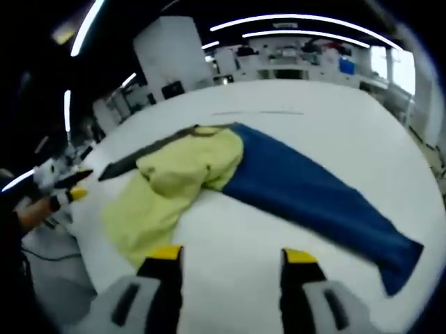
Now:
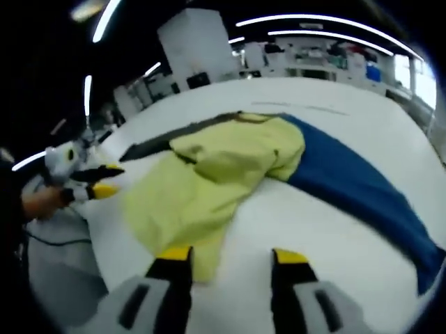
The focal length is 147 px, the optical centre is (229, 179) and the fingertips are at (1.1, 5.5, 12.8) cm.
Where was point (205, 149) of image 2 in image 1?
[156, 170]
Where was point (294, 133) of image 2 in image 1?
[235, 143]
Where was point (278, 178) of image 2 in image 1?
[214, 188]
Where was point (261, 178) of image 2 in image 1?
[199, 190]
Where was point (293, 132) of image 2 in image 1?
[235, 143]
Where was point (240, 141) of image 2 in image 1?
[182, 160]
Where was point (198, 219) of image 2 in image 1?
[151, 228]
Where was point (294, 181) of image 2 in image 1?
[227, 191]
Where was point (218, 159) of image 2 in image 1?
[164, 178]
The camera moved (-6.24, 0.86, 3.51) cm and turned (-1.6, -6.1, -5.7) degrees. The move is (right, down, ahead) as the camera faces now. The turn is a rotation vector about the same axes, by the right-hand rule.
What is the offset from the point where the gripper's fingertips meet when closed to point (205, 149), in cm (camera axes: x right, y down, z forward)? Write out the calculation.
In image 1: (156, 170)
Lens distortion: too large to triangulate
Depth ≈ 19.7 cm
Right of the camera ≈ -3.3 cm
Down from the camera ≈ -4.2 cm
From the fingertips = (right, down, depth) − fingertips = (-3.3, -4.2, 19.7) − (1.1, 5.5, 12.8) = (-4.4, -9.7, 6.9) cm
Between the fingers? no
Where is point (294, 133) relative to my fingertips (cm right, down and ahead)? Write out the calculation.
In image 1: (235, 143)
Lens distortion: too large to triangulate
Depth ≈ 21.5 cm
Right of the camera ≈ 10.7 cm
Down from the camera ≈ -7.6 cm
From the fingertips = (right, down, depth) − fingertips = (10.7, -7.6, 21.5) − (1.1, 5.5, 12.8) = (9.6, -13.1, 8.7) cm
Between the fingers? no
